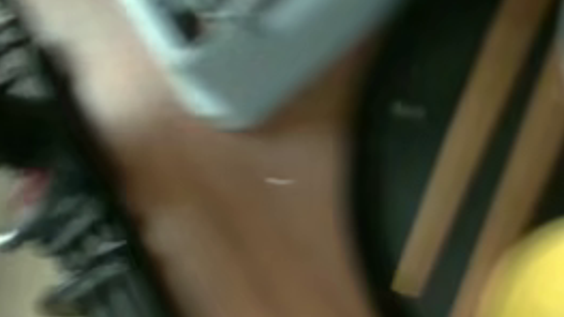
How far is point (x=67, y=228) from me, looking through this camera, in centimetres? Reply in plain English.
It's 50 centimetres away.

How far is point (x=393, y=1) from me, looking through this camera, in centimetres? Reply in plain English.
It's 45 centimetres away.

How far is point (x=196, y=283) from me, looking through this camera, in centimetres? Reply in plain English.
It's 49 centimetres away.

